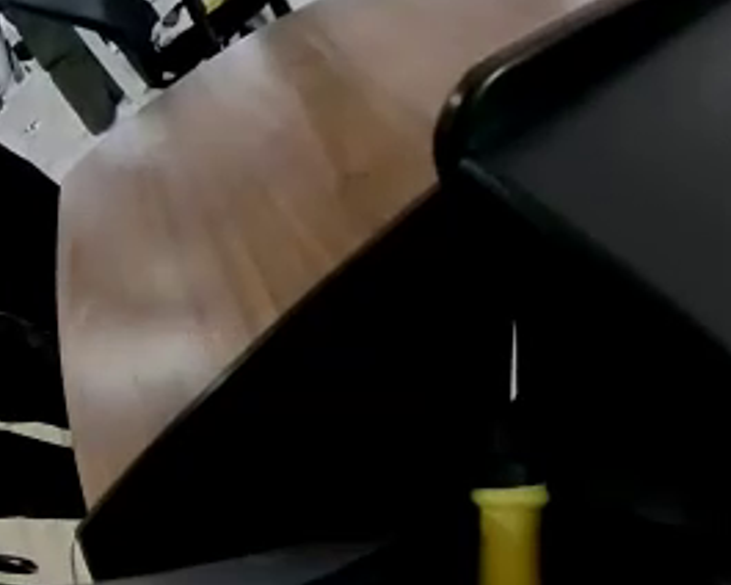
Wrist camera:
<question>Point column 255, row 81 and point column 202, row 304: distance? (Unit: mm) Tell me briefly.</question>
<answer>As the crow flies, point column 255, row 81 to point column 202, row 304 is 182 millimeters.</answer>
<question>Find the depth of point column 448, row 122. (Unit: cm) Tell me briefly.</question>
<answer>The camera is separated from point column 448, row 122 by 10.2 centimeters.</answer>
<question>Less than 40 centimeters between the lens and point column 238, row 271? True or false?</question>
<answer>True.</answer>
